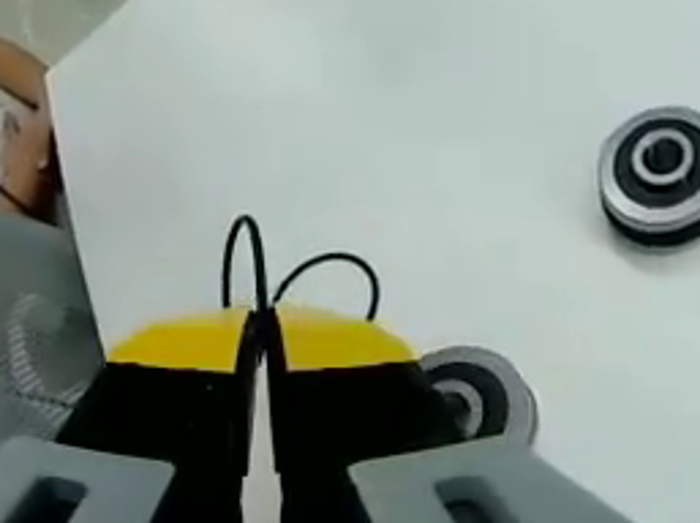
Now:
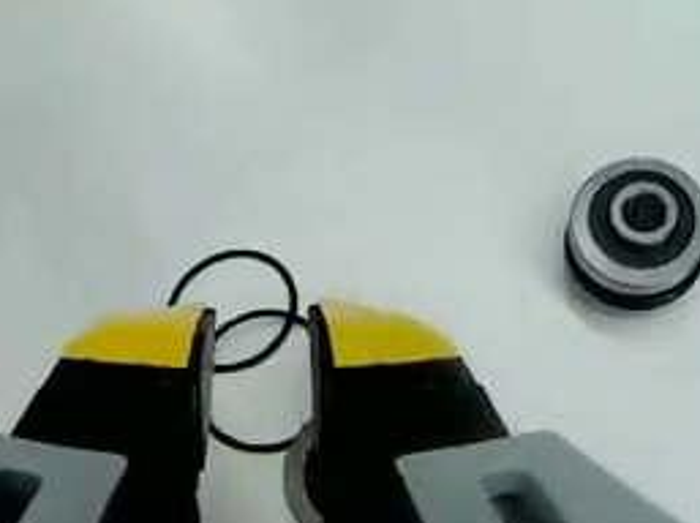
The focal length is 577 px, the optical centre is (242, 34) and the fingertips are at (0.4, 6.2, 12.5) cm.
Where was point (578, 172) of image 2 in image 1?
[602, 133]
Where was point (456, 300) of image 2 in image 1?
[510, 264]
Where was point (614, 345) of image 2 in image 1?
[653, 280]
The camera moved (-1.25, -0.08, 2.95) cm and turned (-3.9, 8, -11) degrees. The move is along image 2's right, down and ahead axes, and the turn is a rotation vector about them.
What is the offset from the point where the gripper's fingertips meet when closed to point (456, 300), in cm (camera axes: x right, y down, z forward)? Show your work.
Match in image 1: (510, 264)
Lens distortion: large, but it has little effect on this depth
With the camera's turn undone = (510, 264) rotated by (3.9, -8, 11) degrees = (372, 246)
Parallax in x = 372 - 456 = -84 px
Pixels from centre = 372 - 242 = 130 px
Depth = (focal length · move right - pixels from centre · move ahead) / parallax = (577 · (-1.25) - 130 · 2.95) / (-84) = (-721.25 - 383.5) / (-84) = -1104.75 / (-84) = 13.2 cm
Right of the camera ≈ 5.6 cm
Down from the camera ≈ 7.0 cm
Offset = (right, down, depth) - fingertips = (5.6, 7.0, 13.2) - (0.4, 6.2, 12.5) = (5.2, 0.8, 0.7) cm
Between the fingers? no
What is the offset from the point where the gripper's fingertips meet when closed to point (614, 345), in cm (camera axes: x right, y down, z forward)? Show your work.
Match in image 1: (653, 280)
Lens distortion: too large to triangulate
Estimated depth ≈ 11.0 cm
Right of the camera ≈ 9.6 cm
Down from the camera ≈ 8.0 cm
Offset = (right, down, depth) - fingertips = (9.6, 8.0, 11.0) - (0.4, 6.2, 12.5) = (9.2, 1.8, -1.5) cm
Between the fingers? no
